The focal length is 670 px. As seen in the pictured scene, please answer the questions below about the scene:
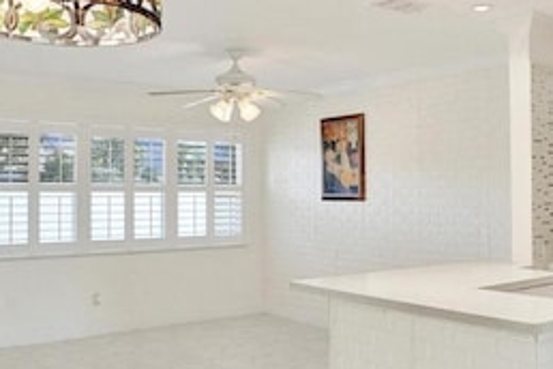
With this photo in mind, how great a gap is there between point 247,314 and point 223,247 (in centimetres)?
78

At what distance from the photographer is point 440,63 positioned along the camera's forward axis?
5.46m

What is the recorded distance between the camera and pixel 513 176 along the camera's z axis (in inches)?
162

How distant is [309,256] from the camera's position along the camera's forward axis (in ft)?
22.8

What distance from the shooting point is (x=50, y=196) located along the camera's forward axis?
20.1 ft

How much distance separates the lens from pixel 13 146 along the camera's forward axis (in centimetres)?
596

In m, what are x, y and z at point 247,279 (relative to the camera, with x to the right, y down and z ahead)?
(-0.31, 1.05, 7.39)

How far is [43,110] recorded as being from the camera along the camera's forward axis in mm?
6100

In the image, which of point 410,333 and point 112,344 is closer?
point 410,333

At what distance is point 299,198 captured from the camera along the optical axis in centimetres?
708

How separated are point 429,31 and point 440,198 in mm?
1699

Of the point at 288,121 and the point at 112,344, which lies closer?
the point at 112,344

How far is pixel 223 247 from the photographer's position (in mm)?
7230

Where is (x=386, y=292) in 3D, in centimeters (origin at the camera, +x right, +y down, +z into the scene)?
(47, 46, 282)

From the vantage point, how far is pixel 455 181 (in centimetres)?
548

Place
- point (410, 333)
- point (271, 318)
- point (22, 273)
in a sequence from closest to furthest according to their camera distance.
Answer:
point (410, 333) → point (22, 273) → point (271, 318)

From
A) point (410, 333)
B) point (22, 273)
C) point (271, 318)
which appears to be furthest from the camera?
point (271, 318)

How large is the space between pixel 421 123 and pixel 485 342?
3.56 meters

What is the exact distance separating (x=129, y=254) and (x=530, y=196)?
396cm

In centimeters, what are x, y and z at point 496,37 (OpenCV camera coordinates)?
(149, -99, 449)

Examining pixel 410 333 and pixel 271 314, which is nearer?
pixel 410 333

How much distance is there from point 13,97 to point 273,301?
3380 millimetres

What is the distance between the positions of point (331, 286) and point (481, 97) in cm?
288
